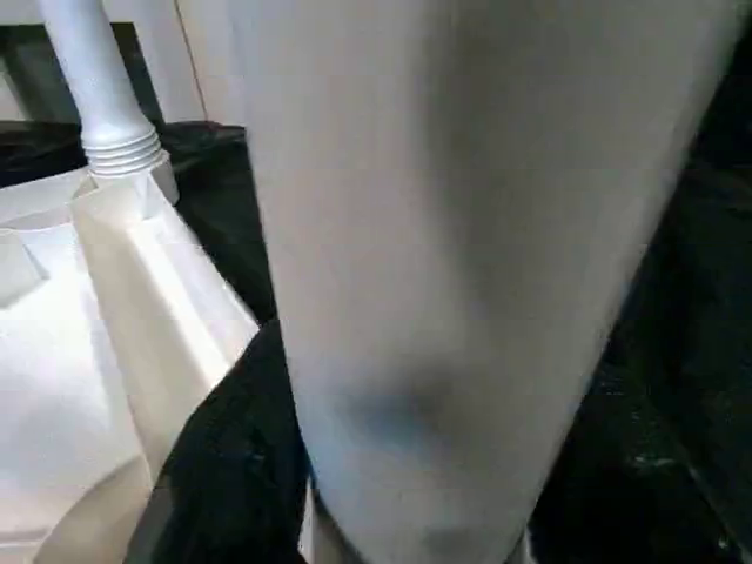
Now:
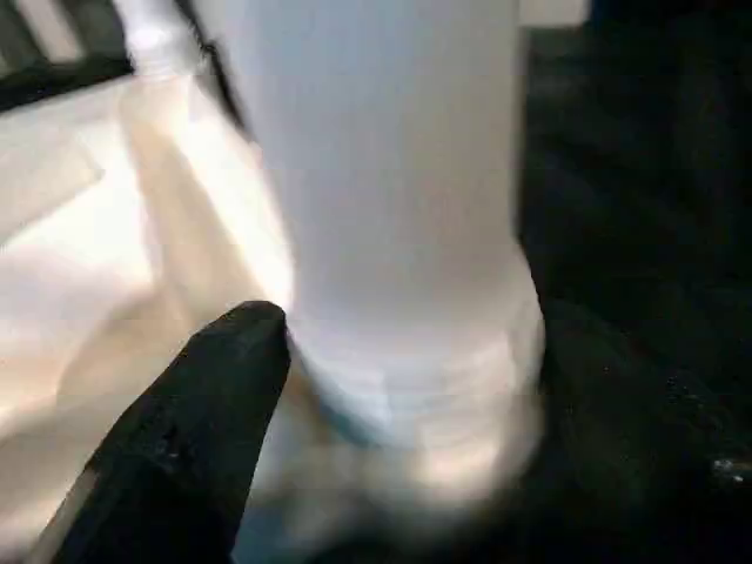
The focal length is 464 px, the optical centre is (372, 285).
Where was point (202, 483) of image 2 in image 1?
on the gripper
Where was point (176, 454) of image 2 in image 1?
on the gripper
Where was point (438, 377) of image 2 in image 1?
out of view
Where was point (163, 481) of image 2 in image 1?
on the gripper
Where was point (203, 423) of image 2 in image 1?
on the gripper
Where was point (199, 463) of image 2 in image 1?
on the gripper
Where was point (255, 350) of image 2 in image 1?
on the gripper
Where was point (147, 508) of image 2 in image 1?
on the gripper
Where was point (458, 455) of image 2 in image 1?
out of view
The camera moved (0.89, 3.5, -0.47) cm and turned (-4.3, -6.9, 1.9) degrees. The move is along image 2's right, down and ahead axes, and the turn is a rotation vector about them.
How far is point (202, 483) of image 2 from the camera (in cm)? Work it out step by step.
Same point in image 1: it moves with the camera, so can't triangulate
Depth by eye ≈ 5.7 cm
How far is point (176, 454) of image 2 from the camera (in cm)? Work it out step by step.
Same point in image 1: it moves with the camera, so can't triangulate
Depth by eye ≈ 5.3 cm
